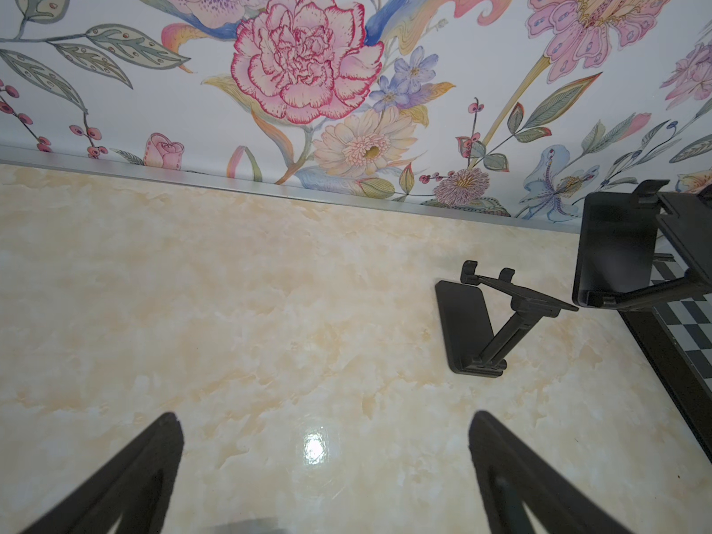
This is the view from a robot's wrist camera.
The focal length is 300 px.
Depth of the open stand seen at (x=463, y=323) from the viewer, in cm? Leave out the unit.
40.4
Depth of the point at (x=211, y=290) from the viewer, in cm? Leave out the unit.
31.7
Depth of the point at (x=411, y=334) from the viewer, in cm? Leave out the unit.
37.8
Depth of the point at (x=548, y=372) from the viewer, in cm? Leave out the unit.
42.2
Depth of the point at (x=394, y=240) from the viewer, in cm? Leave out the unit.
44.4
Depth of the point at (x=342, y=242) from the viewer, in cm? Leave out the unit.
41.1
